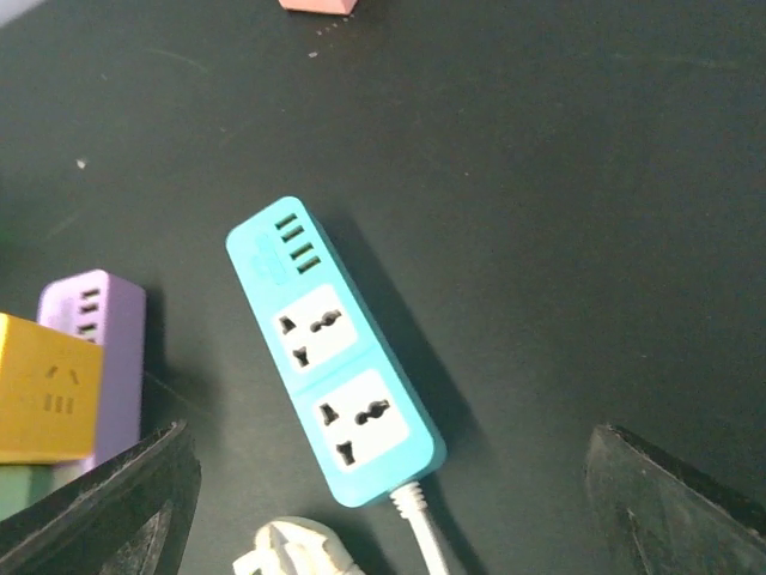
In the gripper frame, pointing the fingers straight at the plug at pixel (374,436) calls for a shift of 1 centimeter to the left and 7 centimeters down.
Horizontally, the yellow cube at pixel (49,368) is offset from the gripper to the left.
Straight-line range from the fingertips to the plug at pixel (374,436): 11 centimeters.
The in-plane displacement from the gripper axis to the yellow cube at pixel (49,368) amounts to 16 centimeters to the left and 6 centimeters down.
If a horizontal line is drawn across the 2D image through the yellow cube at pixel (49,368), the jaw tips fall below it.
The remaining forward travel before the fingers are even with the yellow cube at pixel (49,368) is 11 centimeters.
